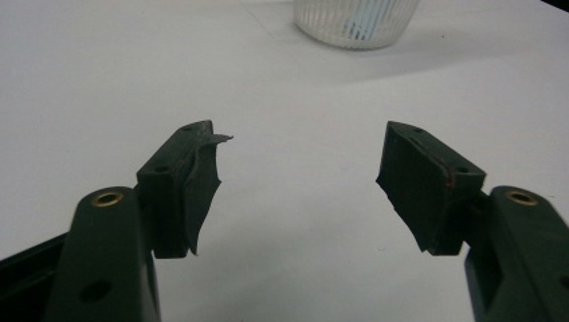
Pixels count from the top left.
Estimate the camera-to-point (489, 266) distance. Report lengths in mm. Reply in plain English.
Point (489, 266) is at a depth of 68 millimeters.
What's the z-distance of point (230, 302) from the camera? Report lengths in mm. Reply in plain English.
Point (230, 302) lies at roughly 128 millimeters from the camera.
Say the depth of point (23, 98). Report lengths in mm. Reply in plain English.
From the lens, point (23, 98) is about 194 millimeters away.
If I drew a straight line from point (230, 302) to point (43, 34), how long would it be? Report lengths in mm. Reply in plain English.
The direct distance between point (230, 302) and point (43, 34) works out to 278 millimeters.
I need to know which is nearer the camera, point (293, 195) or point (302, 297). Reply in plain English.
Looking at point (293, 195) and point (302, 297), what sits nearer the lens is point (302, 297).
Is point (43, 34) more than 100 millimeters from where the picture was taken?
yes
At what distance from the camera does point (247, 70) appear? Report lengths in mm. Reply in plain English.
In this image, the depth of point (247, 70) is roughly 250 millimeters.
